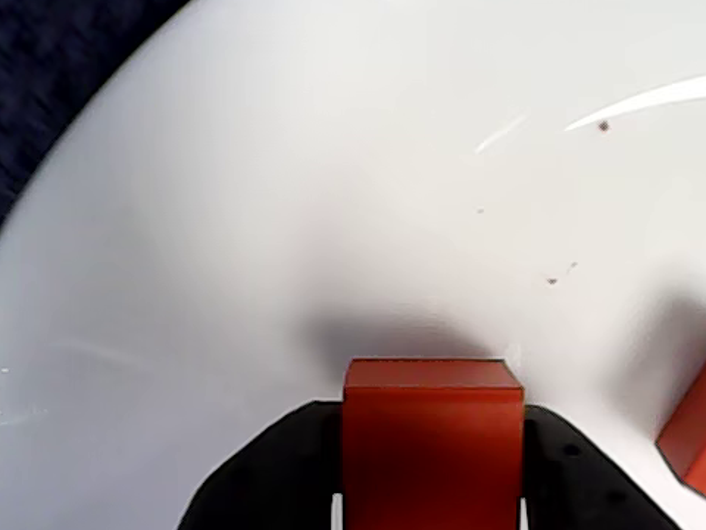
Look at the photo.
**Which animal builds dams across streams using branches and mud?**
The beaver

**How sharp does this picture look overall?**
A bit soft and grainy

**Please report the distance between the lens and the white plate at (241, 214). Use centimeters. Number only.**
10.7

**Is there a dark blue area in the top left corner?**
Yes, there is.

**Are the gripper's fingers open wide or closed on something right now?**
The gripper looks closed on a red block.

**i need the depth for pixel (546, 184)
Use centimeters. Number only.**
10.3

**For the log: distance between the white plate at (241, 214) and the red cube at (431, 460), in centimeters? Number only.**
4.1

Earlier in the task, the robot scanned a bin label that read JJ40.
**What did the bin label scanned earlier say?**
The bin label read JJ40.

